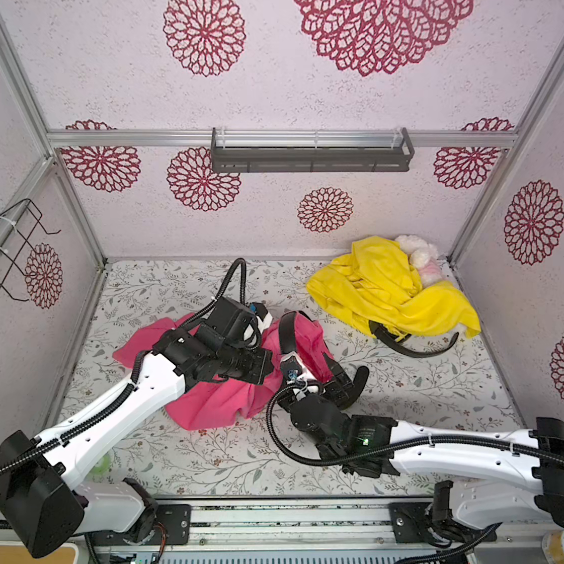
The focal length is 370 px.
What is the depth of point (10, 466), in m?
0.39
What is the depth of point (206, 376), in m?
0.56
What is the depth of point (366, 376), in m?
0.94
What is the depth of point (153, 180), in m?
1.05
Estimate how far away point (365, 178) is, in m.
1.06
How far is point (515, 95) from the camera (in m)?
0.89
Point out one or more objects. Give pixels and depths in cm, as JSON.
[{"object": "white pink plush toy", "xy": [422, 255], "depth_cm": 102.6}]
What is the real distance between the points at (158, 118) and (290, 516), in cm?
95.4
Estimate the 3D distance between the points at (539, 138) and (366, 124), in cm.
42.0
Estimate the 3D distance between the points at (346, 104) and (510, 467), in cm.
80.7
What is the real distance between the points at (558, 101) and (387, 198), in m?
0.43
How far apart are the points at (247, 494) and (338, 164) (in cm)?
77.6
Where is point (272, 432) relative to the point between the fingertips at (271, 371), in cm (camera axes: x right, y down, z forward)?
-0.2, 7.4, -13.6
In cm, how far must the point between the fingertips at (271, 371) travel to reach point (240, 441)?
22.0
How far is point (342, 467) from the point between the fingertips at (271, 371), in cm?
24.2
